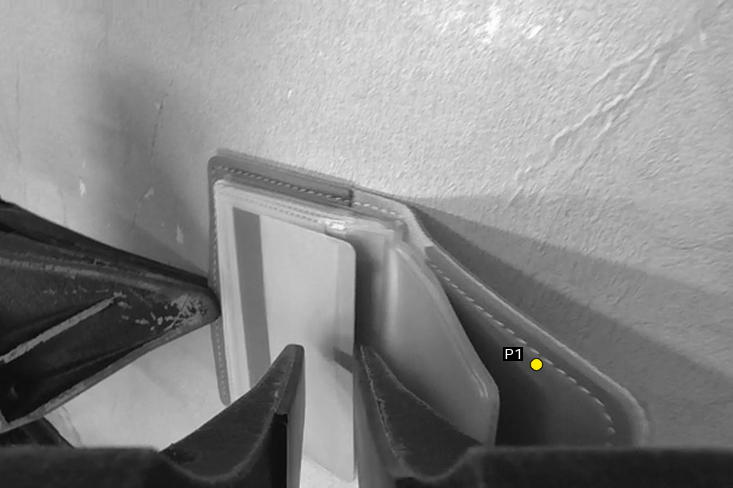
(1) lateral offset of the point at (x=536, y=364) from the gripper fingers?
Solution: Right 4.7 centimeters.
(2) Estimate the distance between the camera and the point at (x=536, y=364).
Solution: 11.6 centimeters.
